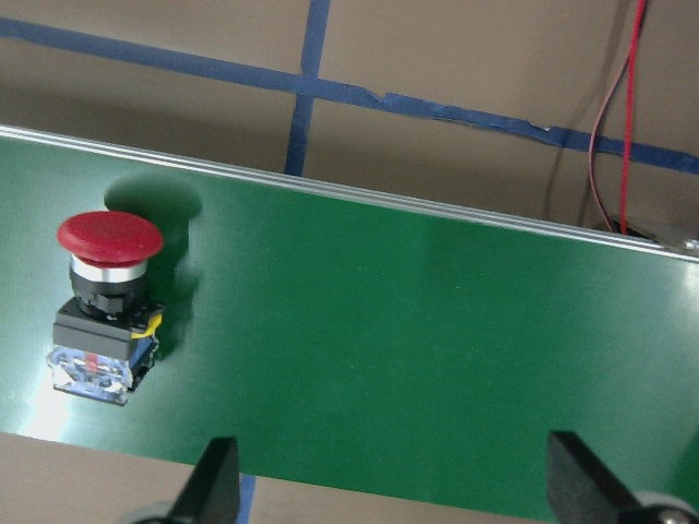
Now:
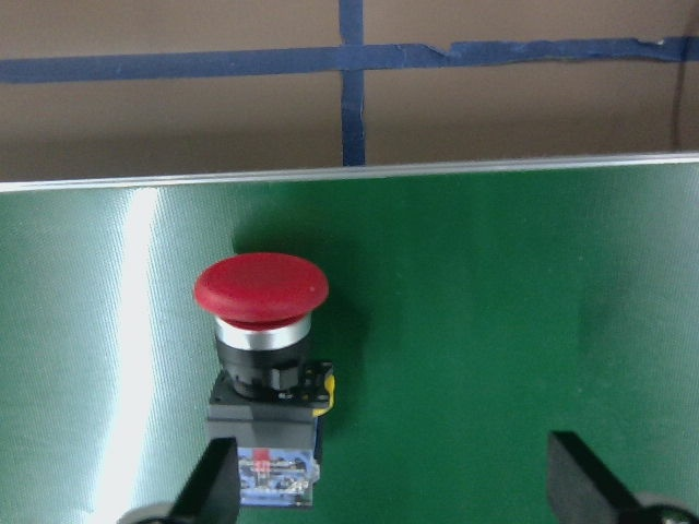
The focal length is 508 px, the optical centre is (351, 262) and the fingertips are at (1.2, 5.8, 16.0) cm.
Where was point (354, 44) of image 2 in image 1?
[310, 75]
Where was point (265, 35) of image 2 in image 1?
[242, 53]
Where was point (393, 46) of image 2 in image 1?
[340, 84]
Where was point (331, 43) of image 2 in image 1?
[292, 71]
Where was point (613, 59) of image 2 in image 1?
[508, 133]
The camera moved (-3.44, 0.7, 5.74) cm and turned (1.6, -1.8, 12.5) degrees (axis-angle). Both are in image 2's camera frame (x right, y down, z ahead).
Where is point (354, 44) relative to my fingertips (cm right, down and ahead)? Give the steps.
Match in image 1: (310, 75)
Lens distortion: small
Corrected for the turn = (310, 75) rotated by (-1.6, 1.8, -12.5) degrees = (289, 103)
Shift in x = 289 - 354 = -65 px
Pixels from centre = 289 - 351 = -62 px
Depth = (focal length · move right - pixels from centre · move ahead) / shift = (508 · (-3.44) - (-62) · 5.74) / (-65) = (-1747.52 - (-355.88)) / (-65) = -1391.64 / (-65) = 21.4 cm
Right of the camera = (x - centre x) · depth / focal length = (354 - 351) · 21.4 / 508 = 0.1 cm
Down from the camera = (y - centre y) · depth / focal length = (44 - 262) · 21.4 / 508 = -9.2 cm
Offset = (right, down, depth) - fingertips = (0.1, -9.2, 21.4) - (1.2, 5.8, 16.0) = (-1.1, -15.0, 5.4) cm
If I closed now, would that point be between the fingertips? no
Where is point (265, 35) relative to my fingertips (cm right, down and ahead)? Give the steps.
Match in image 1: (242, 53)
Lens distortion: small
Corrected for the turn = (242, 53) rotated by (-1.6, 1.8, -12.5) degrees = (219, 97)
Shift in y = 97 - 35 = 62 px
Pixels from centre = 97 - 262 = -165 px
Depth = (focal length · move down - pixels from centre · move ahead) / shift = (508 · 0.7 - (-165) · 5.74) / 62 = (355.6 - (-947.1)) / 62 = 1302.7 / 62 = 21.0 cm
Right of the camera = (x - centre x) · depth / focal length = (265 - 351) · 21.0 / 508 = -3.6 cm
Down from the camera = (y - centre y) · depth / focal length = (35 - 262) · 21.0 / 508 = -9.4 cm
Offset = (right, down, depth) - fingertips = (-3.6, -9.4, 21.0) - (1.2, 5.8, 16.0) = (-4.8, -15.2, 5.0) cm
If I closed now, would that point be between the fingertips? no
